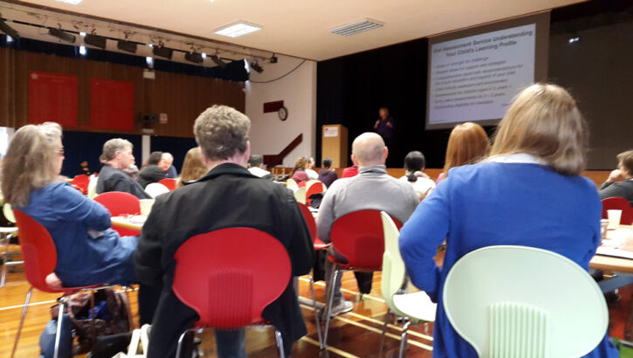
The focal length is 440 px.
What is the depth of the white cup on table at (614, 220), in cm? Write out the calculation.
Endpoints: (614, 209), (614, 228)
Actual span: about 11.1 cm
Span in pixels = 228 - 209 = 19 px
Depth = focal length * actual span / span in pixels = 440 * 11.1 / 19 = 257.1 cm
